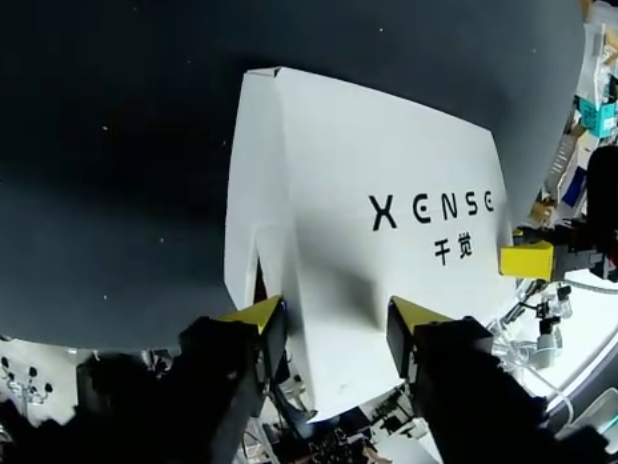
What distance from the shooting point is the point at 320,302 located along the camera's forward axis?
106mm

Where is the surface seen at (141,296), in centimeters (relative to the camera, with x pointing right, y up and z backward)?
(-11.9, -4.9, -17.1)

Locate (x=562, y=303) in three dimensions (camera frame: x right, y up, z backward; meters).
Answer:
(1.704, -0.572, -1.302)

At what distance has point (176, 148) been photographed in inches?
5.22

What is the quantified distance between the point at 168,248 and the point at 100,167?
0.067 metres

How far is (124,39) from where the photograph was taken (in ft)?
0.287

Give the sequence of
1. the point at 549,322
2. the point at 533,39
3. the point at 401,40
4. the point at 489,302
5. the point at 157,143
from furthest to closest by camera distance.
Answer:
the point at 549,322
the point at 533,39
the point at 489,302
the point at 401,40
the point at 157,143

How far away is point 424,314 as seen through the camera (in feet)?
0.298

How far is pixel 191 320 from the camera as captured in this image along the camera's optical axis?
0.673 ft

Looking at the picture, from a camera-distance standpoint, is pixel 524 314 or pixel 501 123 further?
pixel 524 314

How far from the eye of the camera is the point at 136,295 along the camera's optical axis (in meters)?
0.168

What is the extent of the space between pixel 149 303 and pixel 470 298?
221mm

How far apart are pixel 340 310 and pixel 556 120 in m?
0.576

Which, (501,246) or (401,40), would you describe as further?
(501,246)

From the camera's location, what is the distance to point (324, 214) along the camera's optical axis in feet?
0.340

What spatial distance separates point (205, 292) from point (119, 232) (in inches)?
3.10

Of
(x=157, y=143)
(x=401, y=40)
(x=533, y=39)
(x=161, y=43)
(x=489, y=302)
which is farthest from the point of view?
(x=533, y=39)

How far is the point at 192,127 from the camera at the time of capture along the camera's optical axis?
13.1 cm

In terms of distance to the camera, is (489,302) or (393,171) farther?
(489,302)

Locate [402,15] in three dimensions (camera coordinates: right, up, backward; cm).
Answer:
(6.0, 14.3, -13.8)

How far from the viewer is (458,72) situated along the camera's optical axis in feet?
0.613

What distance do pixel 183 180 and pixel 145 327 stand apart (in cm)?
12.8

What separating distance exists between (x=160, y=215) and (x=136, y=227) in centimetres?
1.8
